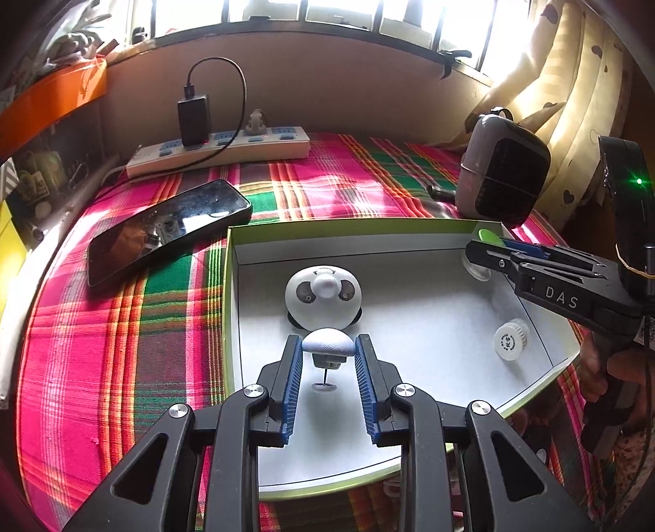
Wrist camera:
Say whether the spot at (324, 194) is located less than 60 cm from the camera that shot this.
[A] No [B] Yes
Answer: B
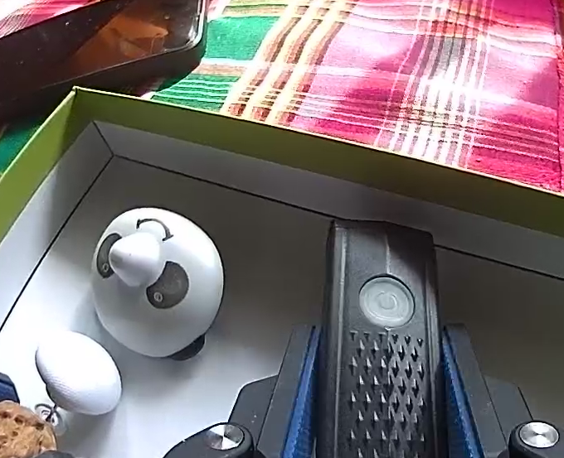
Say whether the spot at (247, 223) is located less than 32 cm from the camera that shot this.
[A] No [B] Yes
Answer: B
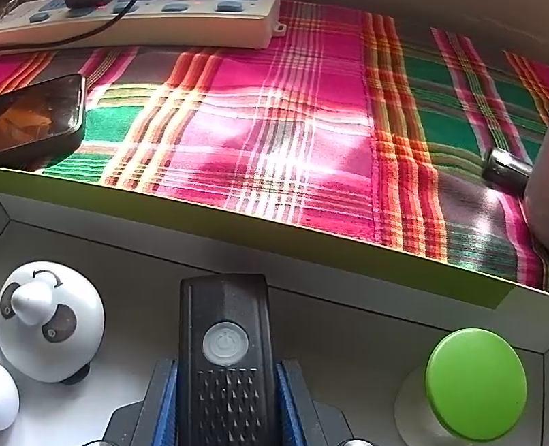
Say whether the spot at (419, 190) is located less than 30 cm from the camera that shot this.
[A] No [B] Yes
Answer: B
